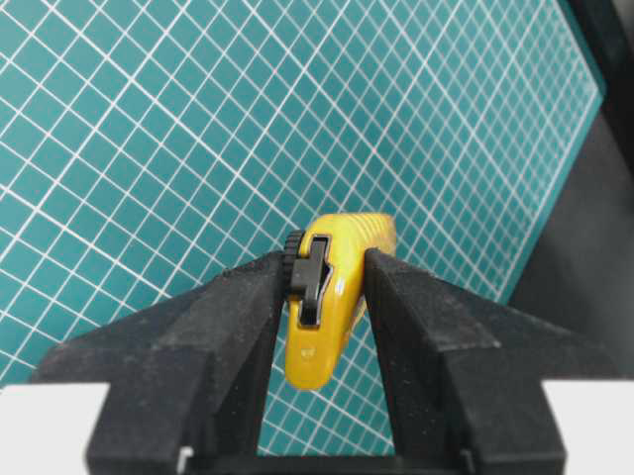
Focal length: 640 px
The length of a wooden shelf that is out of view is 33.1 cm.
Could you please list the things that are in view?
A yellow and black handheld tool, dark gripper fingers and a teal surface with a white grid are in view.

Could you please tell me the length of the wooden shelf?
The wooden shelf is 33.1 cm long.

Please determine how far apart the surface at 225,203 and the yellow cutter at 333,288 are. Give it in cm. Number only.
10.3

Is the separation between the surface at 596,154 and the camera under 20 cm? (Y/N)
N

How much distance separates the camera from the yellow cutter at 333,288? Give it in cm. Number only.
13.5

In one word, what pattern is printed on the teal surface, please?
Grid

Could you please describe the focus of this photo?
Slightly soft and blurry.

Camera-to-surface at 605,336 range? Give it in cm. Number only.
44.9

